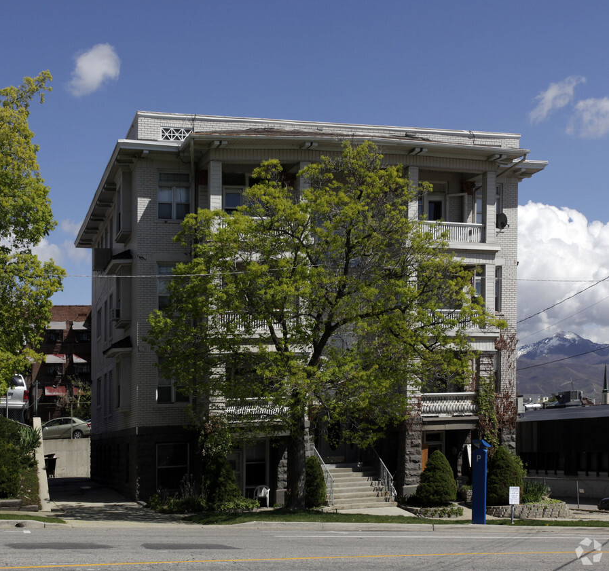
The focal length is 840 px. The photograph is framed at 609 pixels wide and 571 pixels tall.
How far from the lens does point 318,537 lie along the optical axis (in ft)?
61.1

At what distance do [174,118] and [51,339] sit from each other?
45579 mm

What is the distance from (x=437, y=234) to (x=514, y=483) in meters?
9.63

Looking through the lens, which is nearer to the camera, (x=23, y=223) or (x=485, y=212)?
(x=23, y=223)

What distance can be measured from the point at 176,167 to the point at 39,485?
42.1 ft

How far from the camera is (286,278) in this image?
2436 centimetres

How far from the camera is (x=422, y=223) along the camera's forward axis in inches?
1050

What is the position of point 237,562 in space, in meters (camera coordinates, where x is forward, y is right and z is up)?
(13.42, -1.06, -4.43)

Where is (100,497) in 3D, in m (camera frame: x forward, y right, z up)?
(32.31, -7.84, -8.15)

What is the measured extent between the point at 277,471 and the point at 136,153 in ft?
42.1

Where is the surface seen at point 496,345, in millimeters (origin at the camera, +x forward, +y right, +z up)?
(33598, 7689, -2391)

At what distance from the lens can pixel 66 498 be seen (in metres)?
31.6

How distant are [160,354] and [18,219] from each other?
592 centimetres

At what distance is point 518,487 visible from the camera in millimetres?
25271

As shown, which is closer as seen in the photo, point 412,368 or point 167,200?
point 412,368

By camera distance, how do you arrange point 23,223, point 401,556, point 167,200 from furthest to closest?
1. point 167,200
2. point 23,223
3. point 401,556

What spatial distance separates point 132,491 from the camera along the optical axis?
102 ft

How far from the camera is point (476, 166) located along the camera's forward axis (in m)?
33.0

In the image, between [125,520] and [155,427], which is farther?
[155,427]

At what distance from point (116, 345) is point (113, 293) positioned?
351cm

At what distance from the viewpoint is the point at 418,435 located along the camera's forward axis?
31.5 m

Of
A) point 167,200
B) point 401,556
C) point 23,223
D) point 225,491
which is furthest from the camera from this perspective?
point 167,200

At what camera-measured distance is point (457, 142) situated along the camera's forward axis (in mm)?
35031
